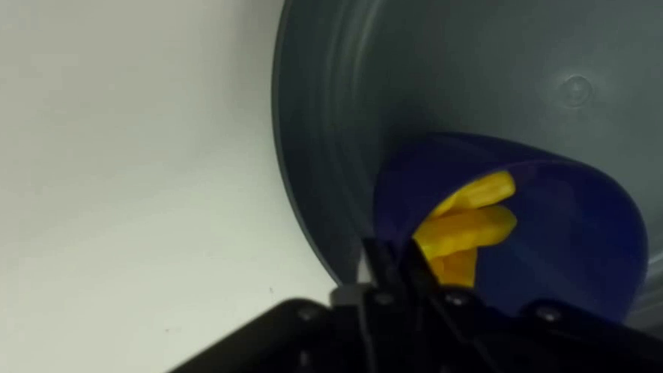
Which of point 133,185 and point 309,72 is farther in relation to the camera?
point 133,185

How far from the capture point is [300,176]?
222 mm

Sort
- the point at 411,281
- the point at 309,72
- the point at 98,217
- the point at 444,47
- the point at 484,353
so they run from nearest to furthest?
the point at 484,353
the point at 411,281
the point at 309,72
the point at 444,47
the point at 98,217

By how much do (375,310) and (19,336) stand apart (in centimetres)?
24.1

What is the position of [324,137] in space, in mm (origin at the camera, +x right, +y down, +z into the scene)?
(-3, -20, 226)

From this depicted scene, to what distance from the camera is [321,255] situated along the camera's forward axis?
0.755 ft

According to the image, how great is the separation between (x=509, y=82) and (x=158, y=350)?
216 millimetres

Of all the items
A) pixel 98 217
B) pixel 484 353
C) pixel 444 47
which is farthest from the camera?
pixel 98 217

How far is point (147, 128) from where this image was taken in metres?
0.248

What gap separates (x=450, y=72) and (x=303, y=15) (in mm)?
71

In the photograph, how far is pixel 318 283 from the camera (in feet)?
0.892

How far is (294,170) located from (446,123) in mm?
73

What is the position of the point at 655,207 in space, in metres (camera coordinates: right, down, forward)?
(0.144, 0.010, 0.259)

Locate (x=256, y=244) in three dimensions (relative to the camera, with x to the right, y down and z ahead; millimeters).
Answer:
(-37, 28, 265)

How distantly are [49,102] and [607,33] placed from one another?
24.2 cm

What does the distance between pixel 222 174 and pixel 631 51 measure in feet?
0.597

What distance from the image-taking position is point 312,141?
0.223 metres

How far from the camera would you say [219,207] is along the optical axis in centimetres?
25.9

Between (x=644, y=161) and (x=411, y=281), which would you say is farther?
(x=644, y=161)

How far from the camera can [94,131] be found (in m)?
0.247

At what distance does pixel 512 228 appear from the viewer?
0.210 meters

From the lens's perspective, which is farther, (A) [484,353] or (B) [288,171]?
(B) [288,171]

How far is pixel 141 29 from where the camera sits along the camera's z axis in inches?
9.26
